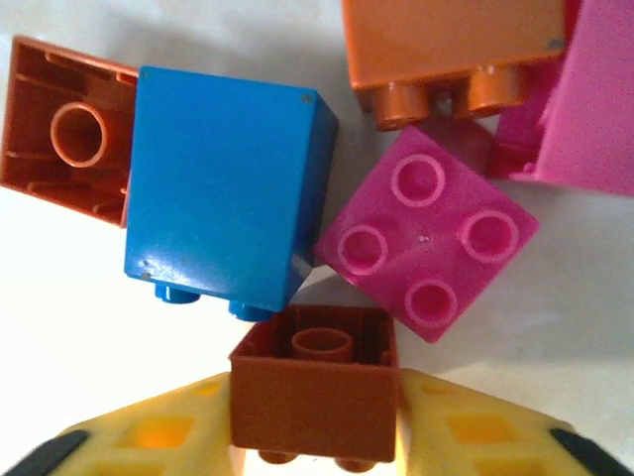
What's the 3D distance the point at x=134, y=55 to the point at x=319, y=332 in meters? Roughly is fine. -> around 0.08 meters
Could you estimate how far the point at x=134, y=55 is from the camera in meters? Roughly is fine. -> around 0.10 meters
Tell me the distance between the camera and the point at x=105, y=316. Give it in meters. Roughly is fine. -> around 0.11 meters
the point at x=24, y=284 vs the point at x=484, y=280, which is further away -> the point at x=24, y=284
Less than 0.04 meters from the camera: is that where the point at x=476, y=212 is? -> no
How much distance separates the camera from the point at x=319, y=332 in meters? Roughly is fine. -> around 0.09 meters
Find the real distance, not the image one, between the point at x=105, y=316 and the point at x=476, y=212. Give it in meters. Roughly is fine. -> around 0.10 meters
